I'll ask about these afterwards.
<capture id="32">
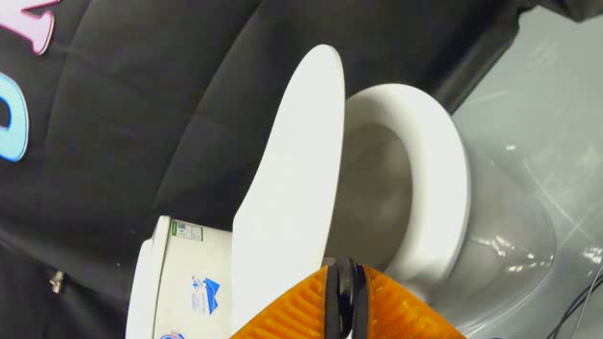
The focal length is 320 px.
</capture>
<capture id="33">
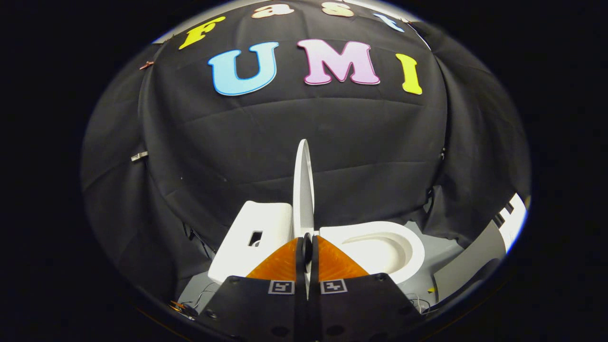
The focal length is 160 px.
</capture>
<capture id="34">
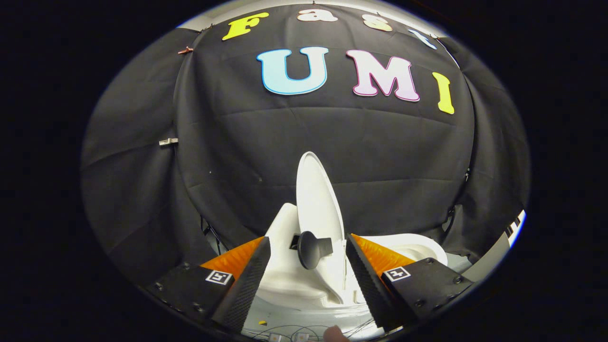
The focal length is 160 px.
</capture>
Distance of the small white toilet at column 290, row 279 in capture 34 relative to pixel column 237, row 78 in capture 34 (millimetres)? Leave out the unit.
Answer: 882
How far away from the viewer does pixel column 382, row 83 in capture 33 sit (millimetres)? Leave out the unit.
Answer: 564
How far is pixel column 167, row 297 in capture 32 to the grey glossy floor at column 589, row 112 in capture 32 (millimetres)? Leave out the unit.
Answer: 916
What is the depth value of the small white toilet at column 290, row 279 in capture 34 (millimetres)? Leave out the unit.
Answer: 247
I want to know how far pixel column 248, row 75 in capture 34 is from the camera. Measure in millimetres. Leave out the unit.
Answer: 535
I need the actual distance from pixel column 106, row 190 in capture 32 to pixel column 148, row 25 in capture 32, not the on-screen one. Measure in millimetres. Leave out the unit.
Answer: 545
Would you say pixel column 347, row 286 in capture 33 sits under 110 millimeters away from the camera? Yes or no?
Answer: yes
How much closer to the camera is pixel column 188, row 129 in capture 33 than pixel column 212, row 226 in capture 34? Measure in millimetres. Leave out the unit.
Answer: 311
